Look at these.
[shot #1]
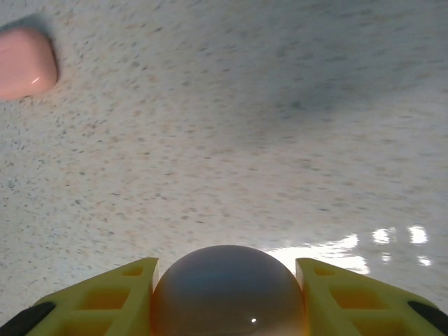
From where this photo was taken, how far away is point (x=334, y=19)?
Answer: 15.0 cm
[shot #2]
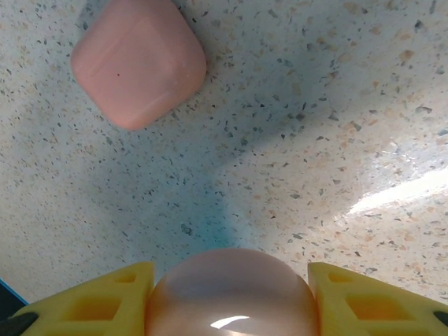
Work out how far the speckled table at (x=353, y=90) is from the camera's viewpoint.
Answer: 10.7 cm
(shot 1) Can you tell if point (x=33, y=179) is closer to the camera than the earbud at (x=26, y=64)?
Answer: no
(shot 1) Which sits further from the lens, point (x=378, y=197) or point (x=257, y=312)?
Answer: point (x=378, y=197)
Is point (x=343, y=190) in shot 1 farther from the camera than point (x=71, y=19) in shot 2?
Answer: yes
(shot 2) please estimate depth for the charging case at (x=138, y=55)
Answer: 11.1 cm
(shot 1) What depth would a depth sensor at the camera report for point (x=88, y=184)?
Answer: 22.0 cm
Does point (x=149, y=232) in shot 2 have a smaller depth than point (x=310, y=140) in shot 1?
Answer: no
